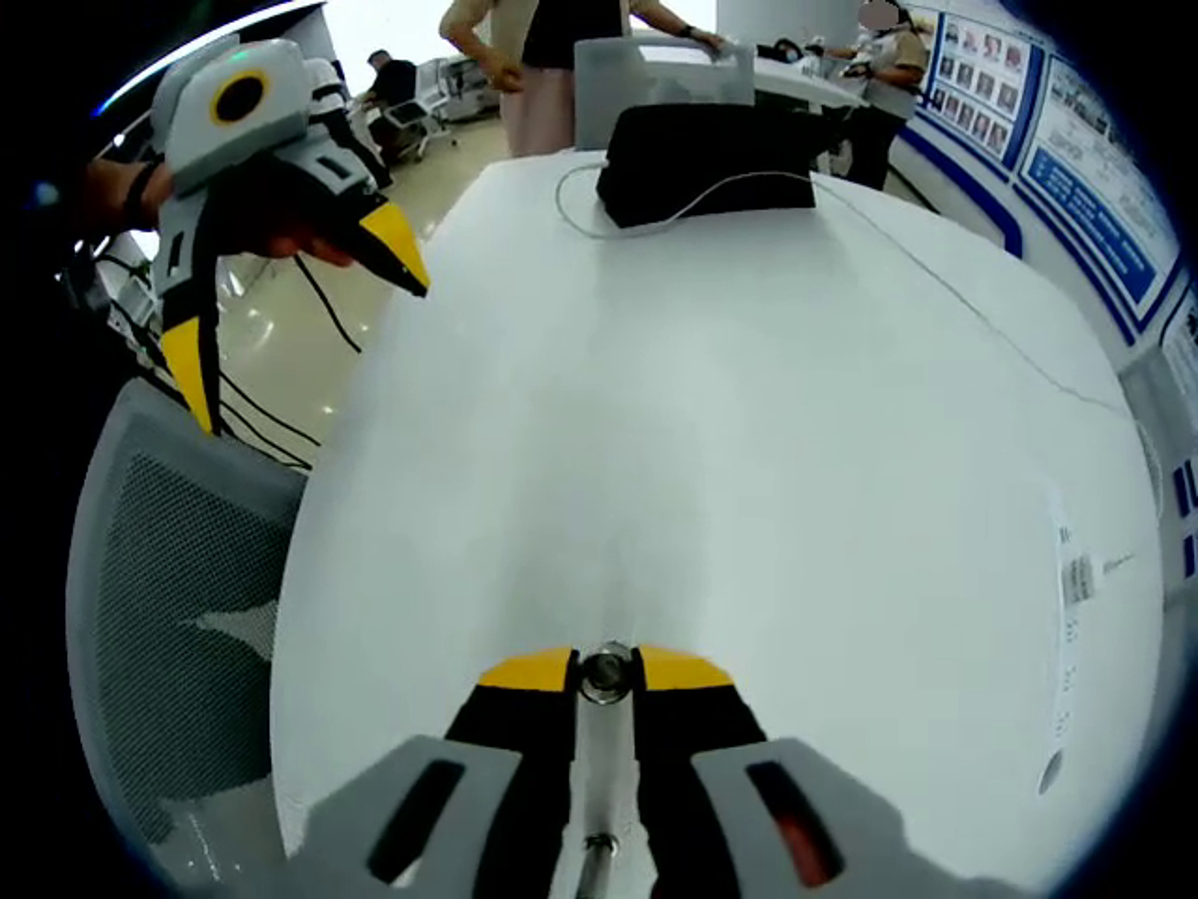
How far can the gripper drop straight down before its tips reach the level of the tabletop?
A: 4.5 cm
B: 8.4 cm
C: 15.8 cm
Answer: A
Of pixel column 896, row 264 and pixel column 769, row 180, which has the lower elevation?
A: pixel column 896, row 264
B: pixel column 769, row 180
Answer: A
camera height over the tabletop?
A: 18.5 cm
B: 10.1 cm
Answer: A
